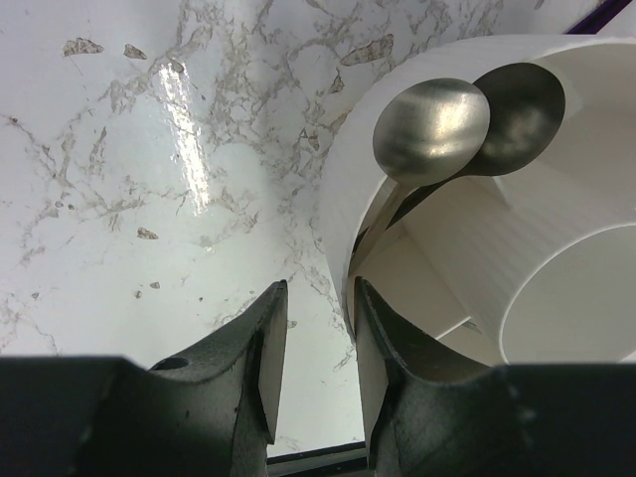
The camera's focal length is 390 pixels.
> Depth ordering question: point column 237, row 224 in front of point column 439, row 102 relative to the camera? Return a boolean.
false
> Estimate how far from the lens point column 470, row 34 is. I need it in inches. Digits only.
7.4
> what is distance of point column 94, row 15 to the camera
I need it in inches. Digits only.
6.4
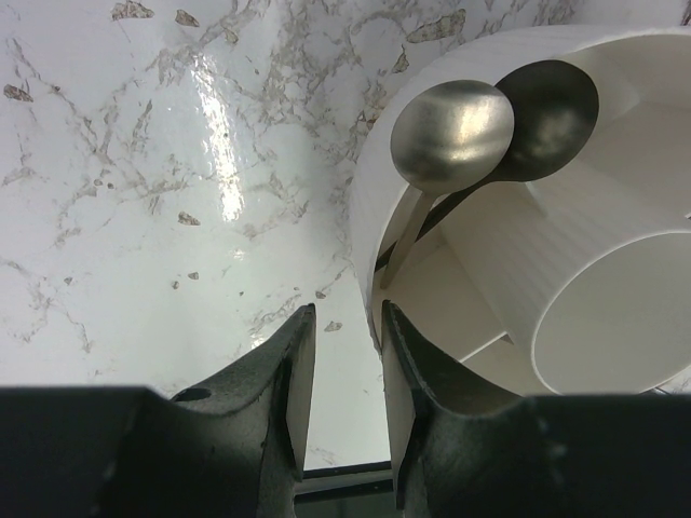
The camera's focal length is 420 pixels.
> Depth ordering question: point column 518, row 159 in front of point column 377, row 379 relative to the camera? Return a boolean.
true
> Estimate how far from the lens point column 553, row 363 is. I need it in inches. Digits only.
5.1
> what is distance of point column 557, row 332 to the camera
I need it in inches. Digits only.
5.1
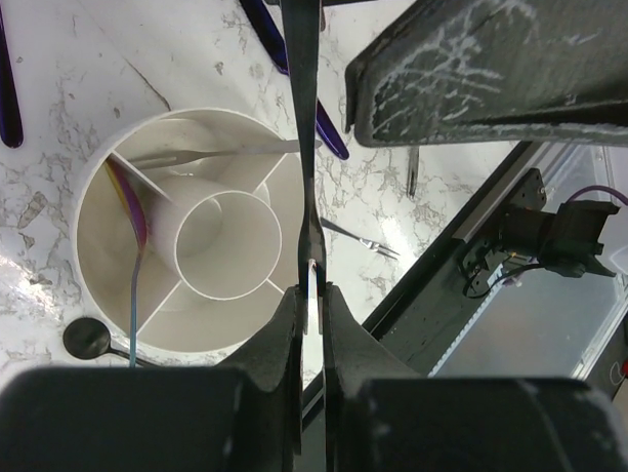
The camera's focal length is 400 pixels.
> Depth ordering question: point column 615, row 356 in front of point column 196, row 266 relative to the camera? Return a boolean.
false
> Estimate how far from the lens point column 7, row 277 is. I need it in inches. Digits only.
10.5
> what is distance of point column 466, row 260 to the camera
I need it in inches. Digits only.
20.8
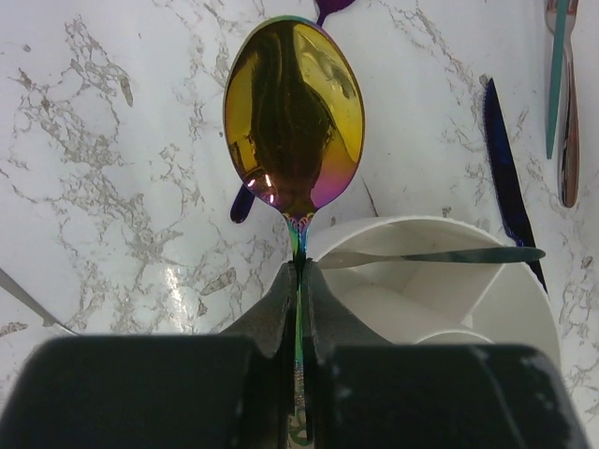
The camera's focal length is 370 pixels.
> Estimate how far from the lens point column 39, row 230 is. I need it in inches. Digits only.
8.8
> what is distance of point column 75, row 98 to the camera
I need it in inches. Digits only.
8.9
